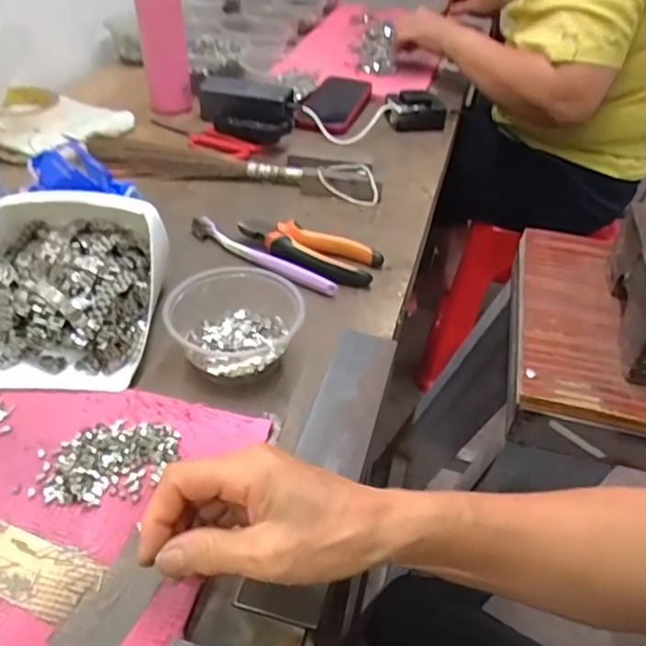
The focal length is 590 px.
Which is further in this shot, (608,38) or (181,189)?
(608,38)

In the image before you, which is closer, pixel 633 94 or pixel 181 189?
pixel 181 189

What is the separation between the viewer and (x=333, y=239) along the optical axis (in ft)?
1.965

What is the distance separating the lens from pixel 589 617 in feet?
1.103

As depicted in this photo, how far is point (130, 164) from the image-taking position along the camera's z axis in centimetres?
71.5

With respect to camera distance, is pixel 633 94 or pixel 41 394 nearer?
pixel 41 394

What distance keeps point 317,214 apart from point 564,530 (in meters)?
0.459

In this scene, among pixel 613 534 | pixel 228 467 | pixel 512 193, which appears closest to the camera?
pixel 228 467

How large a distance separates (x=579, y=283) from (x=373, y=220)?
24.0 centimetres

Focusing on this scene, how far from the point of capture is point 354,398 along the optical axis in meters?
0.458

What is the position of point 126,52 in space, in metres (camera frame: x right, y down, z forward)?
(-0.334, -0.459, 1.006)

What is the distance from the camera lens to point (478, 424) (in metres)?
0.935

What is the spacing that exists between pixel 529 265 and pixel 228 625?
509 mm

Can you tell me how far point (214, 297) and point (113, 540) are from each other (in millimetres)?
224

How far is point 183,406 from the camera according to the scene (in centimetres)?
43.5

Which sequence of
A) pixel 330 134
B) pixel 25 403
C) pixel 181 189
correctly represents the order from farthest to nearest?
pixel 330 134 → pixel 181 189 → pixel 25 403

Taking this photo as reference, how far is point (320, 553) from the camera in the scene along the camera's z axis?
0.279 m

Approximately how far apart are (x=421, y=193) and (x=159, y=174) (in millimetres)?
320

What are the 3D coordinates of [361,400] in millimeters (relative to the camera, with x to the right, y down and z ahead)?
(30, 59, 455)

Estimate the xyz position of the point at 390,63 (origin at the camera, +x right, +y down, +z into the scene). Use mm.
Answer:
(122, -468, 1070)

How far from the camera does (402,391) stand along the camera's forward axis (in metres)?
1.435

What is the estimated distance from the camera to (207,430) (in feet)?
1.375

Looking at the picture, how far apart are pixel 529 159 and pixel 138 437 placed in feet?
2.962
